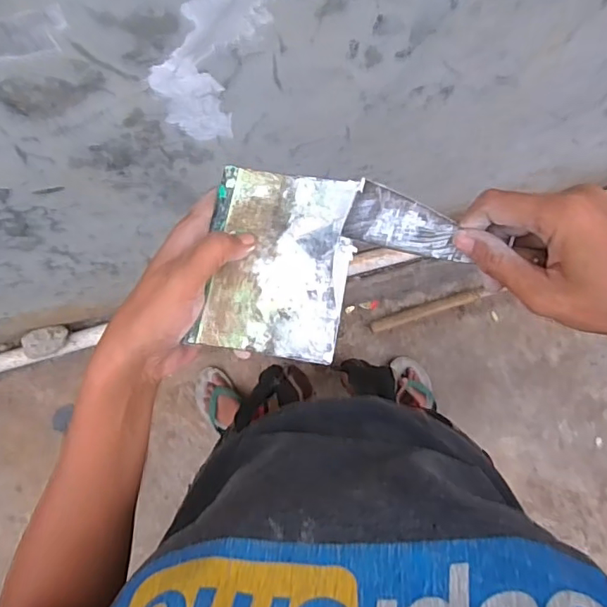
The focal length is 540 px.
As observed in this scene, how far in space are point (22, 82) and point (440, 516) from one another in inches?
14.53

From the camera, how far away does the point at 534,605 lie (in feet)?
0.717

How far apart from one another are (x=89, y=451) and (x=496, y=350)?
1.206 metres

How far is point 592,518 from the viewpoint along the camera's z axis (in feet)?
4.356

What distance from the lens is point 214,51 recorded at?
0.376 metres

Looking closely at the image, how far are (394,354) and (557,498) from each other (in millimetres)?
540

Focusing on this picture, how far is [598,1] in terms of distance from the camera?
441 mm

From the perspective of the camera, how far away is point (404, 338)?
1370 millimetres

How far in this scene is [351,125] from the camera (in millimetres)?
561

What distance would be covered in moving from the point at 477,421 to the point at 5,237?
1.138 metres

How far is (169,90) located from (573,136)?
643 mm

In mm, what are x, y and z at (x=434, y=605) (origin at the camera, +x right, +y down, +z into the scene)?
(56, 128, 229)

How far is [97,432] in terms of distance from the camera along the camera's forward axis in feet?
1.072

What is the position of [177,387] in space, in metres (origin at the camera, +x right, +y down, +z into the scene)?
(-0.325, 0.217, 1.392)

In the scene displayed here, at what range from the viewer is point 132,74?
1.248 ft

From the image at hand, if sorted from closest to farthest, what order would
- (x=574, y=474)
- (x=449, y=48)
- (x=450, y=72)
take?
(x=449, y=48) < (x=450, y=72) < (x=574, y=474)

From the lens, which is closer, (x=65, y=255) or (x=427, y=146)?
(x=427, y=146)

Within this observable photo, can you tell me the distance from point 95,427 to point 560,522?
136.1 cm

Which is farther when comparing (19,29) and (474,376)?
(474,376)

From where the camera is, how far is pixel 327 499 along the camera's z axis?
0.281m

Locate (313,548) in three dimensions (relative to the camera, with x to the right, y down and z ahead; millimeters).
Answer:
(5, 115, 253)

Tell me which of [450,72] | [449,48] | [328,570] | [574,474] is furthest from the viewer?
[574,474]

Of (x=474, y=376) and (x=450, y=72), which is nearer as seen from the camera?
(x=450, y=72)
